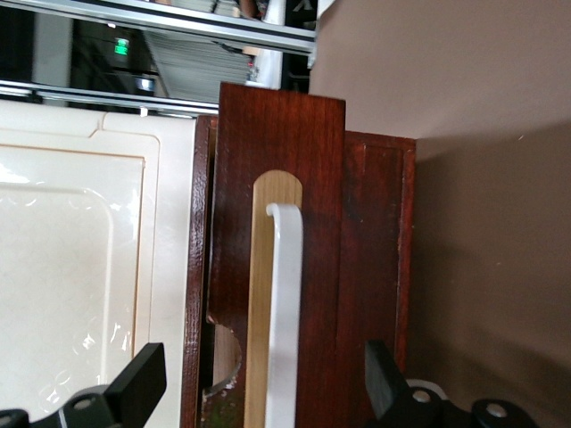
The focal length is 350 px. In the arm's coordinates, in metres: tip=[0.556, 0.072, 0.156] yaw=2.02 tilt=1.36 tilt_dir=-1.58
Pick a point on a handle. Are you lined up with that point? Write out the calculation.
Handle: pixel (288, 223)
Going straight down, the gripper lands at: (533, 323)
Gap right in the picture ~ 0.006 m (as if seen from straight overhead; perspective puts the point's pixel left of the landing spot)
Gap up in the picture ~ 0.052 m
Picture right, in the arm's axes = (cos(yaw), sin(yaw)) = (cos(2.02), sin(2.02)) = (-0.434, 0.901)
Picture up, in the arm's axes = (-sin(yaw), cos(yaw)) = (-0.901, -0.434)
Move = gap right * picture right + gap up * picture up = 0.006 * (-0.434, 0.901) + 0.052 * (-0.901, -0.434) = (-0.049, -0.017) m
New position = tip + move = (0.556, 0.072) + (-0.049, -0.017) = (0.507, 0.055) m
Distance to move = sqrt((-0.049)**2 + (-0.017)**2) = 0.052 m
Lined up (within 0.02 m)? 0.052 >= 0.02, so no
